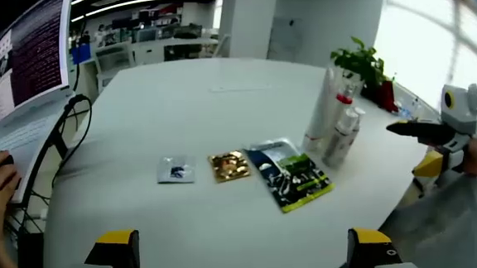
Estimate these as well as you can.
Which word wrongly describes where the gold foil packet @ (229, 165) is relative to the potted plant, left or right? right
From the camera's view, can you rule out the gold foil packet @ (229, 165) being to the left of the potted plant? no
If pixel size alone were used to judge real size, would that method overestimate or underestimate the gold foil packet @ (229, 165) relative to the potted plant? overestimate
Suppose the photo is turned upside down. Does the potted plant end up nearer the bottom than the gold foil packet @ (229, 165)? yes
